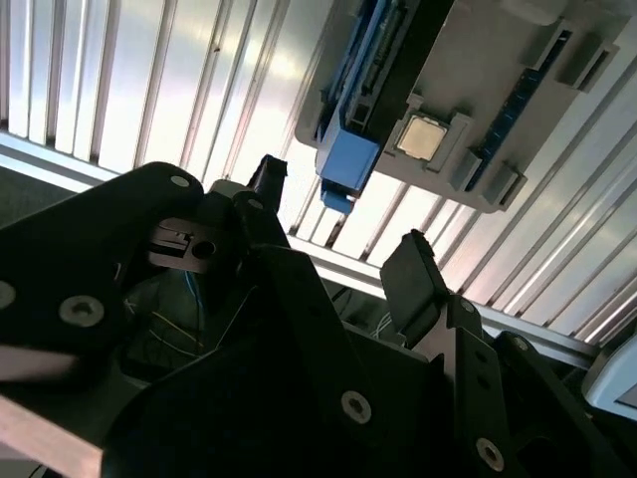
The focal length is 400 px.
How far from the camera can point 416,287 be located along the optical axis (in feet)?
0.446

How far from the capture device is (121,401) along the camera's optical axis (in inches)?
2.48

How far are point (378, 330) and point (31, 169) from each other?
1.402 meters

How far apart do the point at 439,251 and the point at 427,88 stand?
0.555 ft

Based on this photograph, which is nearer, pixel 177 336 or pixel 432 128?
pixel 432 128

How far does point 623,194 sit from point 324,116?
11.87 inches

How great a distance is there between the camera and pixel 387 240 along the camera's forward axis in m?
0.406

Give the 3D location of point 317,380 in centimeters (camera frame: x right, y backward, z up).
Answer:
(0.0, -6.7, -2.5)

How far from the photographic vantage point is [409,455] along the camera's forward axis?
0.070 meters

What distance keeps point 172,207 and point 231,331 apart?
0.033 m

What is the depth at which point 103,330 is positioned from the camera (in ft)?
0.201

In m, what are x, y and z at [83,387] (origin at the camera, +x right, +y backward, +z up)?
(-0.037, -0.062, -0.024)

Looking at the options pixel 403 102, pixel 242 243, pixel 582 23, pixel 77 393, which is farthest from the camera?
pixel 582 23

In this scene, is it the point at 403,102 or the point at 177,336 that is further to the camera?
the point at 177,336

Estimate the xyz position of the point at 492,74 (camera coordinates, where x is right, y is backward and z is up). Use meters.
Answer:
(0.141, -0.315, 0.130)

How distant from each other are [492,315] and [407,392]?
0.417 meters

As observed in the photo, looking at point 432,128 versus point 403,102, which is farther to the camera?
point 432,128

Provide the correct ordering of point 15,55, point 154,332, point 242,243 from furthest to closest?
point 154,332 → point 15,55 → point 242,243

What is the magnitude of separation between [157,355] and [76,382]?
1763 mm

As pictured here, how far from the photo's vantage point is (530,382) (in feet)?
0.350

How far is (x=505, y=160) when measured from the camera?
1.155 ft

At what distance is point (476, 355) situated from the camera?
0.097 metres

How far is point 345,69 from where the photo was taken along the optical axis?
277mm
